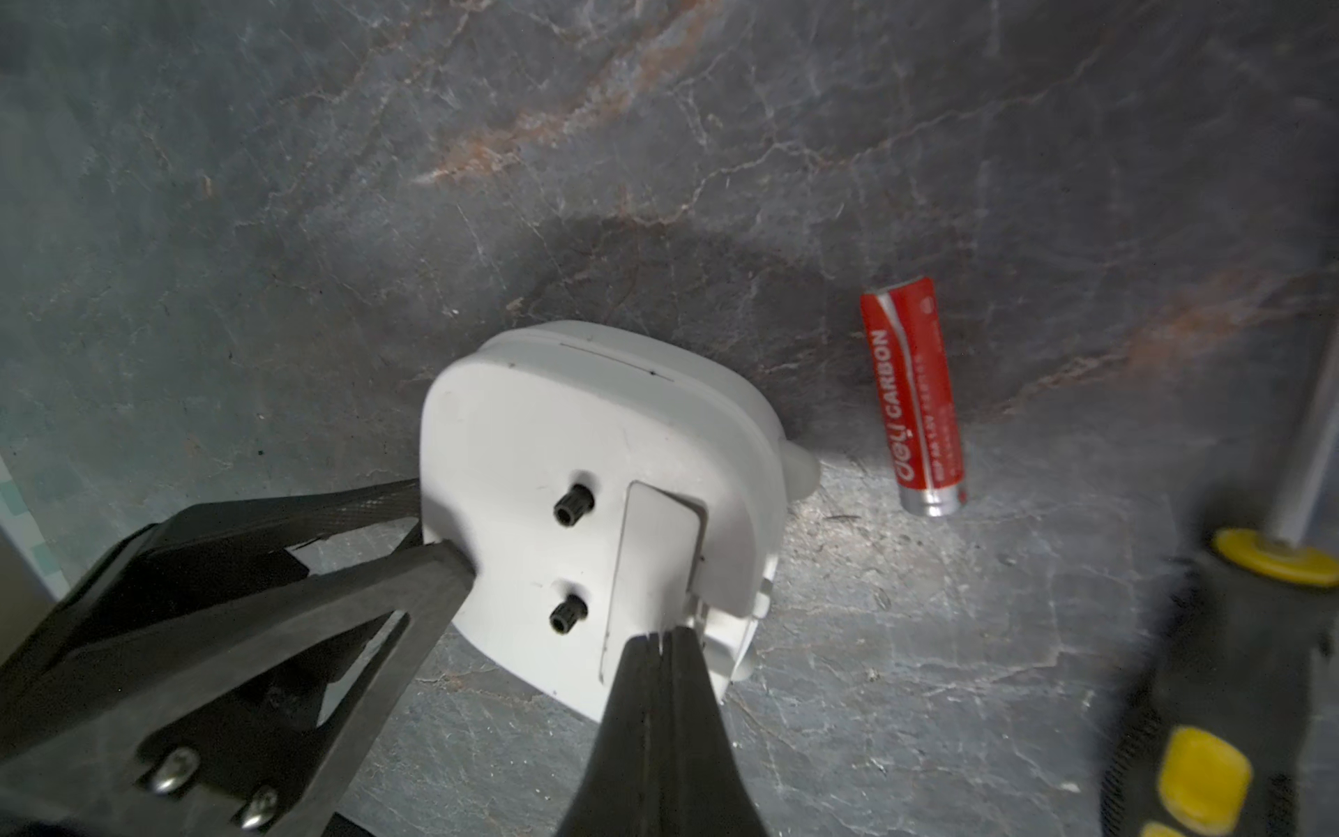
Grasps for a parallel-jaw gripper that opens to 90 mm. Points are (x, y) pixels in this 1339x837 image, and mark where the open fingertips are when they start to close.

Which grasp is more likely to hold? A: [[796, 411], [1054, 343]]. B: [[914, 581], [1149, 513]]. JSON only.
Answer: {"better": "A", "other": "misses"}

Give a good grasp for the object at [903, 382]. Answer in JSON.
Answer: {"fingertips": [[827, 407], [1011, 373]]}

